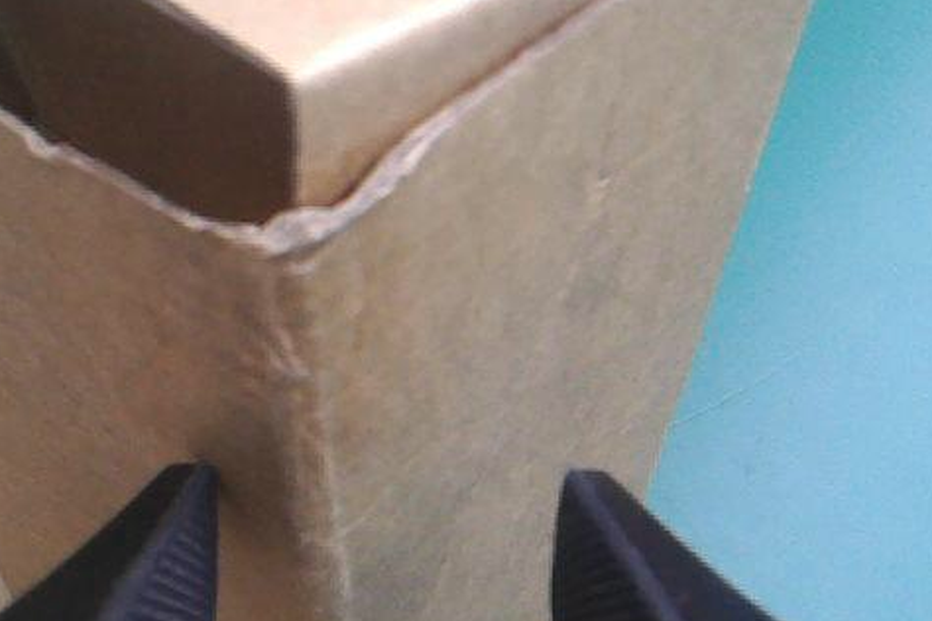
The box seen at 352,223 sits 0.050 metres from the gripper's fingertips.
